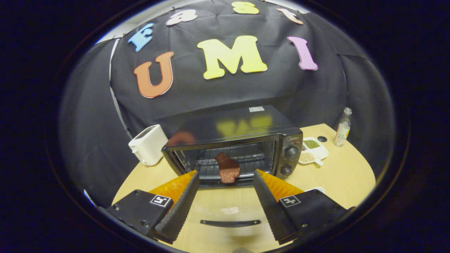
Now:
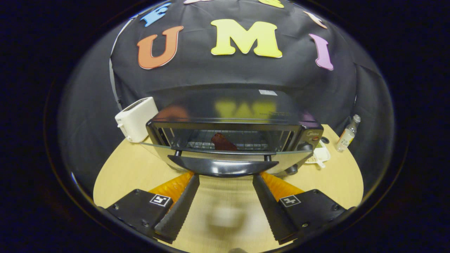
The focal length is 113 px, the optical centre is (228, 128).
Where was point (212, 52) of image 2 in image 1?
[205, 76]
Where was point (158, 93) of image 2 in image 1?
[164, 121]
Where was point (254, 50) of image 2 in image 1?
[241, 68]
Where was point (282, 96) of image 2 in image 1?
[269, 110]
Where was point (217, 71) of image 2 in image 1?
[212, 95]
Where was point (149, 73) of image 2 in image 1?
[152, 102]
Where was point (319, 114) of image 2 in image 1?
[315, 114]
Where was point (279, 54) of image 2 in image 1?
[264, 67]
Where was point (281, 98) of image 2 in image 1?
[269, 111]
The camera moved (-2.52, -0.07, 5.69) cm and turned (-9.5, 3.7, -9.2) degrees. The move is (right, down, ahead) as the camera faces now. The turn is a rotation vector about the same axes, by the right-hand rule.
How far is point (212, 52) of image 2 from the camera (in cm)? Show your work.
Same point in image 1: (205, 76)
Lens distortion: too large to triangulate
Estimated depth ≈ 41.1 cm
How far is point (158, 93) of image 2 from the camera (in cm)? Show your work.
Same point in image 1: (164, 121)
Lens distortion: too large to triangulate
Estimated depth ≈ 50.8 cm
